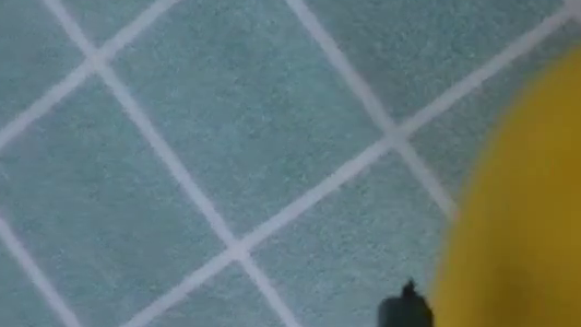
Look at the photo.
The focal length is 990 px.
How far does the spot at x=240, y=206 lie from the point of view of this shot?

19.0 centimetres

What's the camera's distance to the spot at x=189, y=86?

18.8 centimetres

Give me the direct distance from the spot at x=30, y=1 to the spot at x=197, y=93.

3.8 centimetres

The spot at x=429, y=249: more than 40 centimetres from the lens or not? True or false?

false

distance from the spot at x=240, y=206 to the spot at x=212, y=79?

2.5 centimetres

